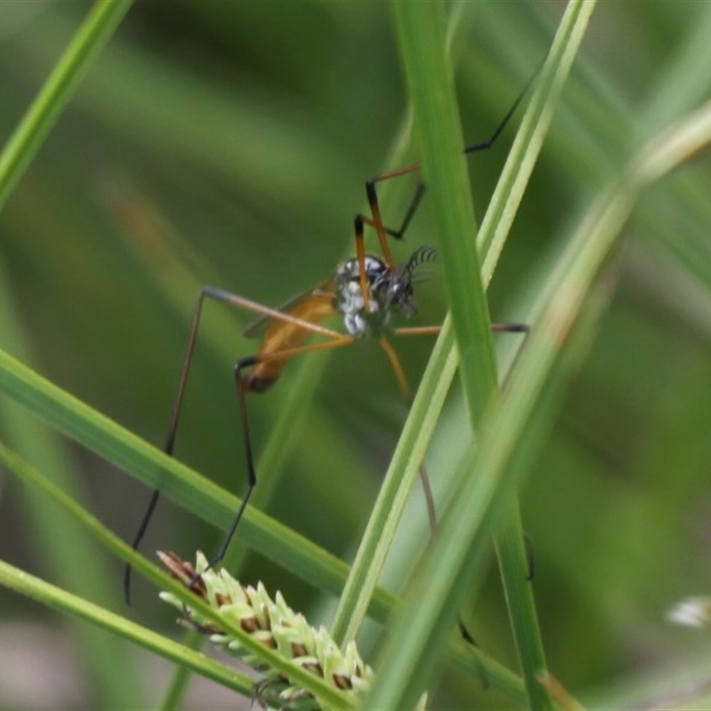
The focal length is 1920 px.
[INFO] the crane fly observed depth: 15.6 centimeters
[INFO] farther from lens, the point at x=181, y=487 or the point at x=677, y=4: The point at x=677, y=4
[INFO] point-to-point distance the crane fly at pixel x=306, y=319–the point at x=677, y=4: 4.6 centimeters
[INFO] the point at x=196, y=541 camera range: 19.4 centimeters
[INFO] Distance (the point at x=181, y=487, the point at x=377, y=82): 9.3 centimeters
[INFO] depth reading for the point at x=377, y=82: 19.9 centimeters
